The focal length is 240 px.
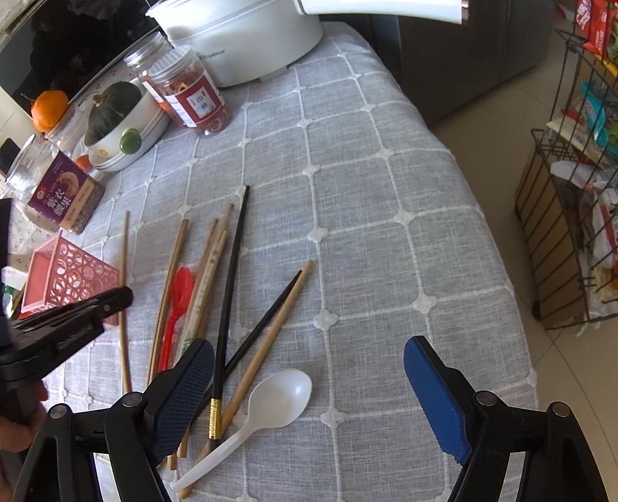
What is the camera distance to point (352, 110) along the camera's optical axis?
0.28 metres

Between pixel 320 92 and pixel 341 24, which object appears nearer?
pixel 320 92

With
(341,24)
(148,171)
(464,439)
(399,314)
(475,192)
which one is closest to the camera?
(464,439)

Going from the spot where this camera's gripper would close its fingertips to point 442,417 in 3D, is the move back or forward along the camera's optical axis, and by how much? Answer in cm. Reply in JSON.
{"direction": "back", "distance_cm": 5.3}

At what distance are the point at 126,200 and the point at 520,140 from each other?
86.4 centimetres

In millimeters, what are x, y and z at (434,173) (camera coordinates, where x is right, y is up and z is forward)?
(109, 76, 225)

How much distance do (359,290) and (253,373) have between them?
0.10 meters

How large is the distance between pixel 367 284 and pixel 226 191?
175 mm

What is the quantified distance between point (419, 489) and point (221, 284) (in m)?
0.23

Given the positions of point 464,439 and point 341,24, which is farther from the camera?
point 341,24

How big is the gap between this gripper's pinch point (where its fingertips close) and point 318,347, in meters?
0.07

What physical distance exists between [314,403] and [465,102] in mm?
744

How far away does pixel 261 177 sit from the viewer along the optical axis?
276 millimetres

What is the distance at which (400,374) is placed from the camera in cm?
17.3

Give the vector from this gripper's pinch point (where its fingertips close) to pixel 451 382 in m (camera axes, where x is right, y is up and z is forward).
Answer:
(0.047, -0.005, -0.047)

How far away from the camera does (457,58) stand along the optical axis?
438 mm

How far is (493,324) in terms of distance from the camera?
6.51 inches

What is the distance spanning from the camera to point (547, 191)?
0.32 metres

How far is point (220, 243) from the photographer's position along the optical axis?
247 mm

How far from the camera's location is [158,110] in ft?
1.08

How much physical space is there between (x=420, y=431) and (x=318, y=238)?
16.6 centimetres

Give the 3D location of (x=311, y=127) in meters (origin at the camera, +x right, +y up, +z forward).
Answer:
(0.001, 0.143, 0.284)

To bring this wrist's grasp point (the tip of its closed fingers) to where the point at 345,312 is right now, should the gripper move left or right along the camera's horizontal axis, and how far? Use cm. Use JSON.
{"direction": "right", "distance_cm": 2.4}

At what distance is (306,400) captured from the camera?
176 millimetres

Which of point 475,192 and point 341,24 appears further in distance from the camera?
point 475,192

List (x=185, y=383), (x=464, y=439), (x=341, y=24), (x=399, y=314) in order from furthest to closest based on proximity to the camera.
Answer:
1. (x=341, y=24)
2. (x=399, y=314)
3. (x=185, y=383)
4. (x=464, y=439)

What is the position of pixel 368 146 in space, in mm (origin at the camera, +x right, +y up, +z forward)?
(56, 109, 254)
